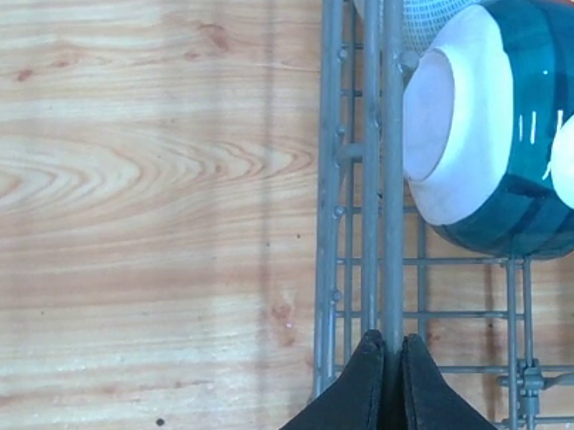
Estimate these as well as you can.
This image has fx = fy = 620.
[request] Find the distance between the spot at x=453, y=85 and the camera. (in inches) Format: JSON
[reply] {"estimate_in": 9.0}
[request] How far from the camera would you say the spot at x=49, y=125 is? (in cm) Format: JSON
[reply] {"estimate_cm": 39.3}
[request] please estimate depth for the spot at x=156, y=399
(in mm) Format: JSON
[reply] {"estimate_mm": 355}
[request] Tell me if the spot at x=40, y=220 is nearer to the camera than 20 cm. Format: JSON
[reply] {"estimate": false}
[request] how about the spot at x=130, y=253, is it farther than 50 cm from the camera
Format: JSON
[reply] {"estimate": false}
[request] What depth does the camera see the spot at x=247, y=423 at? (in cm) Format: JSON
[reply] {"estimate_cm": 35.0}
